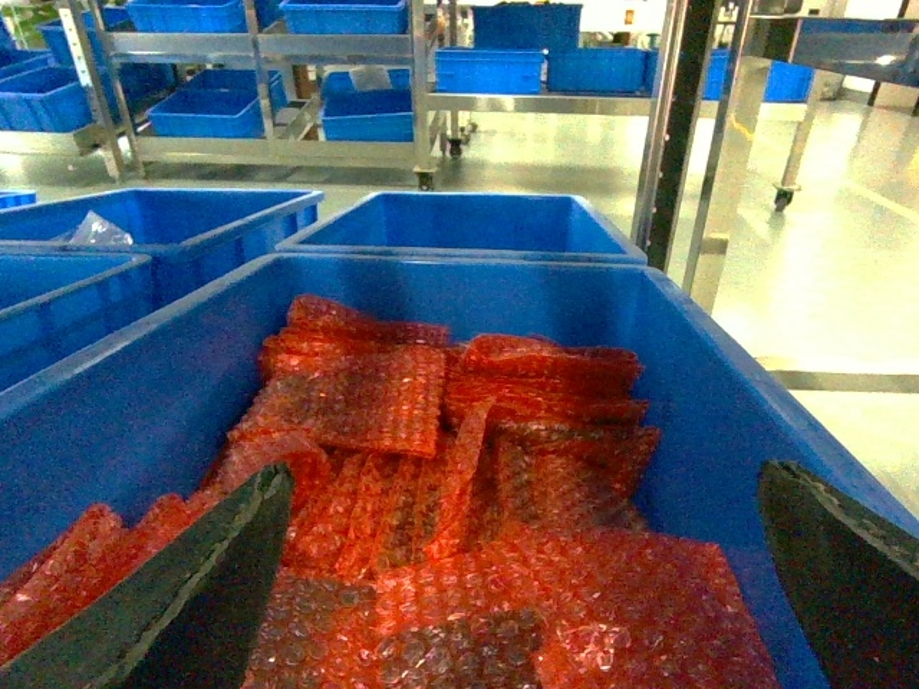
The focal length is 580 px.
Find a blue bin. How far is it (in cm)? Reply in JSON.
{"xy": [412, 236], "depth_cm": 96.4}
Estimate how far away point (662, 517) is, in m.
0.378
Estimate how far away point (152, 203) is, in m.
0.972
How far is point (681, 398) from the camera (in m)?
0.364
